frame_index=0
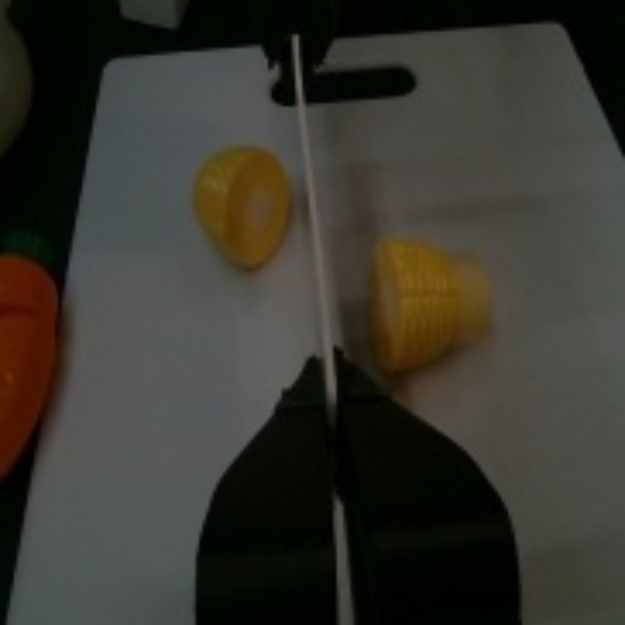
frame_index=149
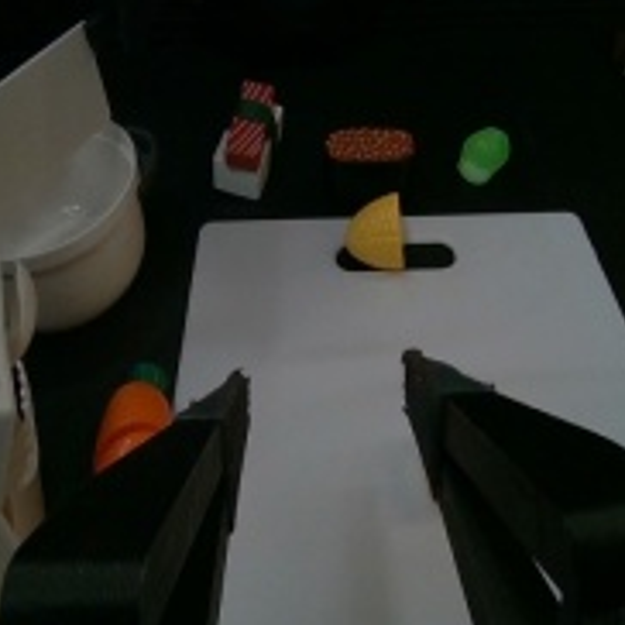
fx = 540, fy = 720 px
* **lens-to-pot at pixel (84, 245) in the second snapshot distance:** 35.0 cm
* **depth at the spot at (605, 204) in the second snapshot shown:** 46.9 cm
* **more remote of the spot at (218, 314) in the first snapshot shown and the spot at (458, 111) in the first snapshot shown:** The spot at (458, 111) in the first snapshot shown
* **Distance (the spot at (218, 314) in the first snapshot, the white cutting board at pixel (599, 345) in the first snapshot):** 19.1 cm
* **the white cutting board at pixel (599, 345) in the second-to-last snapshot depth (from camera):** 26.3 cm
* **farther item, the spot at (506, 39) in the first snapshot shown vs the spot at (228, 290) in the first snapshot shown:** The spot at (506, 39) in the first snapshot shown
